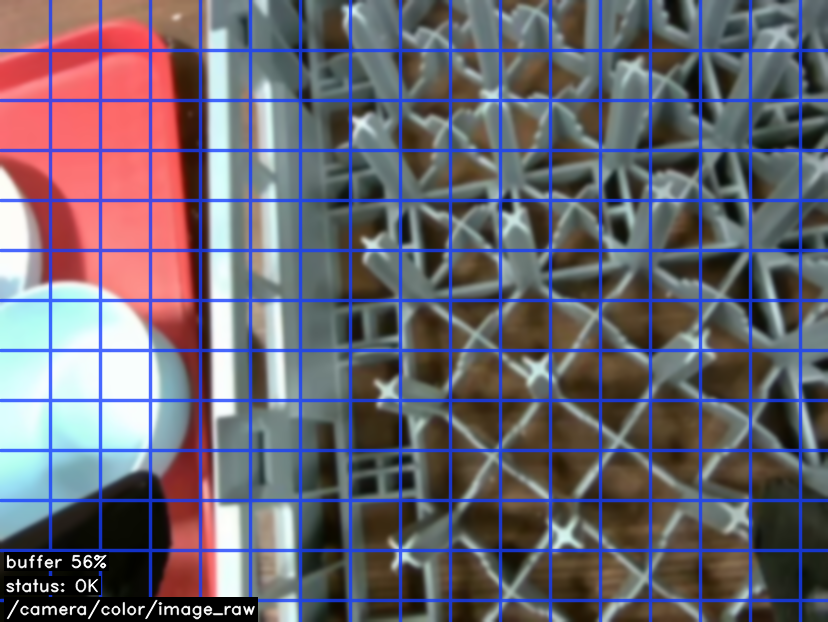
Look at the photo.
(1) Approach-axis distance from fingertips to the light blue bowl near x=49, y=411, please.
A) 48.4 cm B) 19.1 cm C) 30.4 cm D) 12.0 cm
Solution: B) 19.1 cm
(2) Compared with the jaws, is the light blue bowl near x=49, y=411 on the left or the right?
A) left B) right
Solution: A) left
